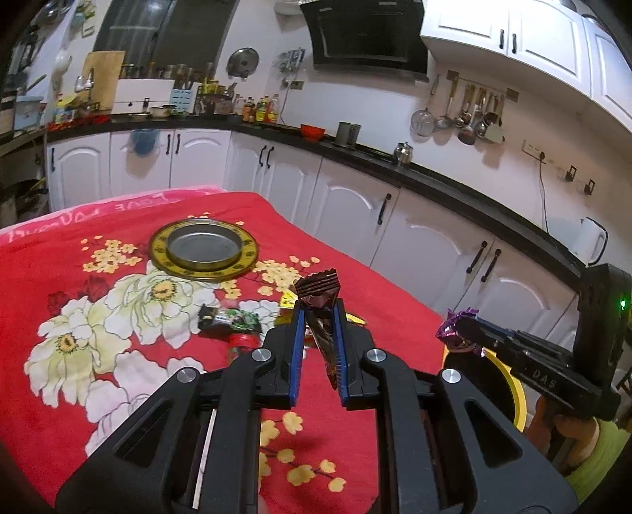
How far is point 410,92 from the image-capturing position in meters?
1.160

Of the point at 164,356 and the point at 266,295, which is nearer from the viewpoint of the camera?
the point at 164,356

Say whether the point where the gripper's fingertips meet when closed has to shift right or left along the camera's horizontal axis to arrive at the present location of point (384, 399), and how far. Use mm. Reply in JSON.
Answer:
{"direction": "right", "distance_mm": 20}

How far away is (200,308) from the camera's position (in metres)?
0.275

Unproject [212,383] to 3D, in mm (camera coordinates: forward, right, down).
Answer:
(67, -35, 44)

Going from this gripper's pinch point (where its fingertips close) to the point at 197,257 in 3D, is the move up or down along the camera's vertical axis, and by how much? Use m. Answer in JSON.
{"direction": "up", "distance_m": 0.025}

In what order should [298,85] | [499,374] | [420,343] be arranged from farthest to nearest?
[298,85], [499,374], [420,343]

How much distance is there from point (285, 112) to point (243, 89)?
496mm

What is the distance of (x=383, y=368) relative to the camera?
0.229 feet

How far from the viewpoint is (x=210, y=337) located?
25.1 centimetres

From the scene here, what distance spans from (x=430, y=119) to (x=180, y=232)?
135.2cm

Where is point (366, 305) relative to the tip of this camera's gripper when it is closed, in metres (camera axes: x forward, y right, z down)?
(0.256, 0.083, 0.053)

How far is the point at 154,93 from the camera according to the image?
1259mm

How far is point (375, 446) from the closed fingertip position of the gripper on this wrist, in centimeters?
18.1

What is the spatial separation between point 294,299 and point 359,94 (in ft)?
5.181

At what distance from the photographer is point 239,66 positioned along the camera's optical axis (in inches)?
62.88

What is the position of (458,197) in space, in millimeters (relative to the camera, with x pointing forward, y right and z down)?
(782, 534, -203)

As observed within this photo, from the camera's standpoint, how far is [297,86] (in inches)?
66.75

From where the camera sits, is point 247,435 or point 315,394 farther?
point 315,394

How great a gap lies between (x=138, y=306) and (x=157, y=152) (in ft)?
4.381

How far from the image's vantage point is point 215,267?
34.8cm

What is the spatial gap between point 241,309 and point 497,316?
0.846 metres

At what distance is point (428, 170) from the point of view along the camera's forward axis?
123.8 centimetres

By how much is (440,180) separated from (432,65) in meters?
0.718

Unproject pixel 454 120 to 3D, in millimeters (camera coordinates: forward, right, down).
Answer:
(1036, 762, -717)

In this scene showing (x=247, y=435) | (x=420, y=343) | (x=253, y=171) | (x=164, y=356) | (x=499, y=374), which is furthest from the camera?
(x=253, y=171)
